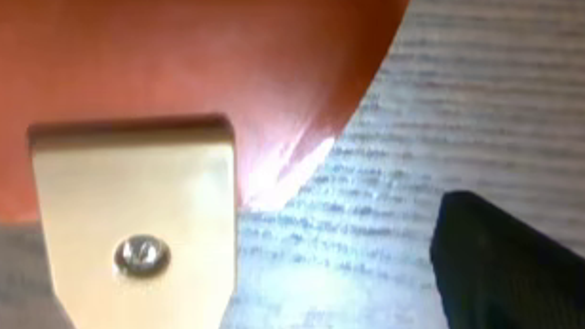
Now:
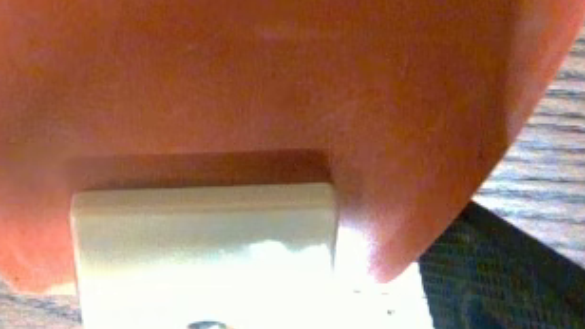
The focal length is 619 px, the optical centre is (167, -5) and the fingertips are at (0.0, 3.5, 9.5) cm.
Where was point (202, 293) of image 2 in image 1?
[137, 213]
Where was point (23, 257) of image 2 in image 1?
out of view
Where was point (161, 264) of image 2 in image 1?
[104, 190]
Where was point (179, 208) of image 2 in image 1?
[115, 146]
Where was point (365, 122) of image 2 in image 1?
[252, 79]
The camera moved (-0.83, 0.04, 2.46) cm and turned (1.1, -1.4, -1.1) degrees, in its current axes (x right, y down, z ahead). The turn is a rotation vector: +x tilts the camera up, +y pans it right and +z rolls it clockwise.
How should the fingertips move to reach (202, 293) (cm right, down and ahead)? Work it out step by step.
Same point in image 1: (137, 213)
Lens distortion: small
With the camera's turn undone = (137, 213) rotated by (-1.1, 1.4, 1.1) degrees = (148, 226)
Parallax in y = 226 − 293 = -67 px
Pixels from centre = 226 − (-5) = 231 px
Depth = (focal length × move down − pixels from centre × move ahead) ÷ parallax = (619 × 0.04 − 231 × 2.46) ÷ (-67) = (24.76 − 568.26) ÷ (-67) = -543.5 ÷ (-67) = 8.1 cm
Right of the camera = (x − centre x) × depth ÷ focal length = (202 − 167) × 8.1 ÷ 619 = 0.5 cm
Down from the camera = (y − centre y) × depth ÷ focal length = (293 − (-5)) × 8.1 ÷ 619 = 3.9 cm
From the fingertips = (right, down, depth) − fingertips = (0.5, 3.9, 8.1) − (0.0, 3.5, 9.5) = (0.5, 0.4, -1.4) cm
Would closing now pinch that exact spot? yes
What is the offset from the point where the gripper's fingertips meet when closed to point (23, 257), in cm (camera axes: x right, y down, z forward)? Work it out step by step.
Same point in image 1: out of view, so can't triangulate
Depth ≈ 8.3 cm
Right of the camera = (x − centre x) × depth ÷ focal length = (23 − 167) × 8.3 ÷ 619 = -1.9 cm
Down from the camera = (y − centre y) × depth ÷ focal length = (257 − (-5)) × 8.3 ÷ 619 = 3.5 cm
From the fingertips = (right, down, depth) − fingertips = (-1.9, 3.5, 8.3) − (0.0, 3.5, 9.5) = (-1.9, 0.0, -1.2) cm
Would closing now pinch that exact spot? yes
